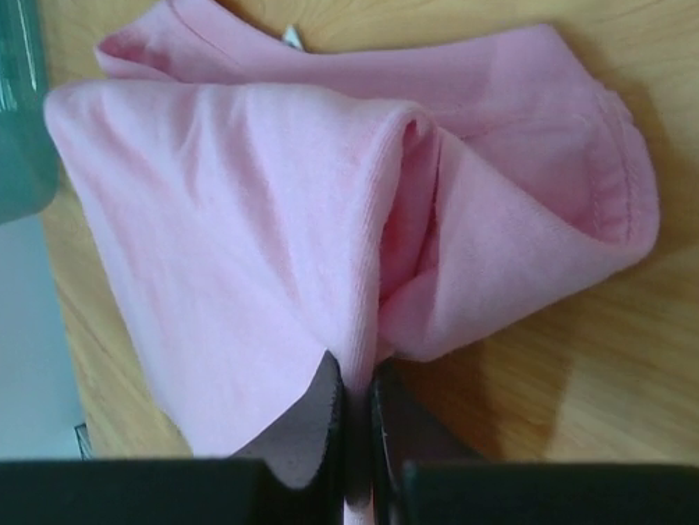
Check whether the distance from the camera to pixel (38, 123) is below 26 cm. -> no
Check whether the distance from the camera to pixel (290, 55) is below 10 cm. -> no
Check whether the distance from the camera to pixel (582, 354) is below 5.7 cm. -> no
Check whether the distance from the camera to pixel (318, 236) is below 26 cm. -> yes
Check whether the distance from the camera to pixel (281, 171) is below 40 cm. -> yes
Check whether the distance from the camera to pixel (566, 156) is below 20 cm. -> yes
